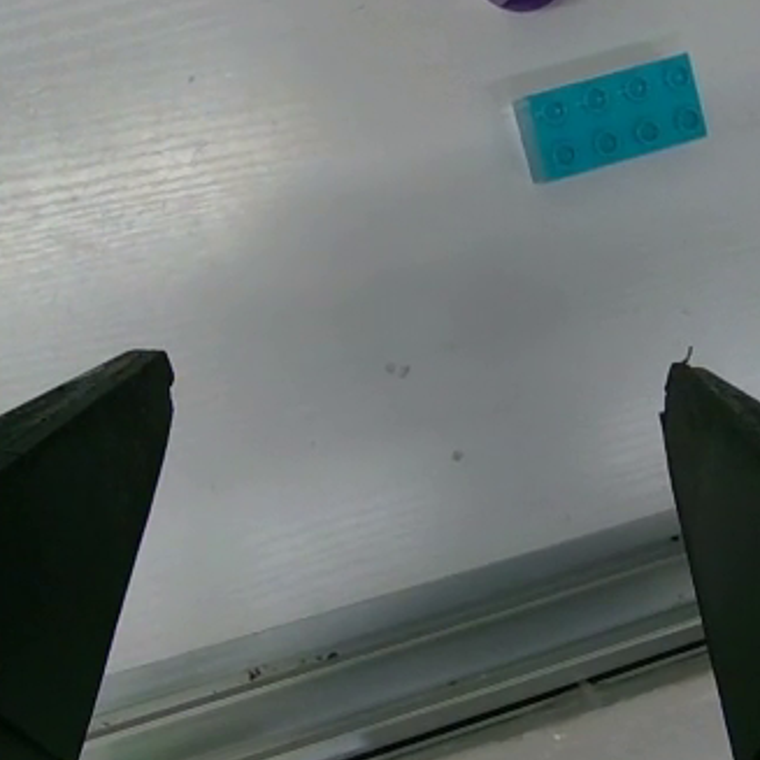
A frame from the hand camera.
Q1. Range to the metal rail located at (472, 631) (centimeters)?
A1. 35.9 centimetres

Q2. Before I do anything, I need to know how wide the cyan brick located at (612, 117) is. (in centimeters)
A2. 3.0 centimetres

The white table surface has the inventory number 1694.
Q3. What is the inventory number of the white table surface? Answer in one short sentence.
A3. The white table surface's inventory number is 1694.

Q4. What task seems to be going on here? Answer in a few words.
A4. Possibly picking up a toy brick

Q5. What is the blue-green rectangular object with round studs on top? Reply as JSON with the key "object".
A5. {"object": "toy building brick"}

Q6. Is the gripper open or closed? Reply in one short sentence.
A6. The gripper is open.

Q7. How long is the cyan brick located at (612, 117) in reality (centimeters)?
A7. 6.6 centimetres

